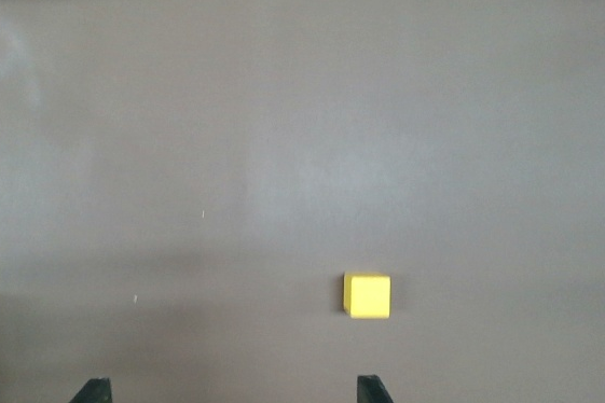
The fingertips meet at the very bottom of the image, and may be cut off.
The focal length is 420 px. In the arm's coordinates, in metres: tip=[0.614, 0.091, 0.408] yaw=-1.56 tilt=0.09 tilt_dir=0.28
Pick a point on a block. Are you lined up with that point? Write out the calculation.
Block: pixel (366, 289)
Spot straight below the gripper: (259, 266)
Error right in the image ~ 0.138 m
Error up in the image ~ -0.026 m
Image right, in the arm's axes = (cos(yaw), sin(yaw)) = (cos(-1.56), sin(-1.56)) = (0.011, -1.000)
Image up, in the arm's axes = (-sin(yaw), cos(yaw)) = (1.000, 0.011)
Move = error right * image right + error up * image up = 0.138 * (0.011, -1.000) + (-0.026) * (1.000, 0.011) = (-0.024, -0.138) m
New position = tip + move = (0.614, 0.091) + (-0.024, -0.138) = (0.590, -0.047) m
Length of the move = sqrt((-0.024)**2 + (-0.138)**2) = 0.140 m
Lined up (within 0.02 m)? 0.140 >= 0.02, so no
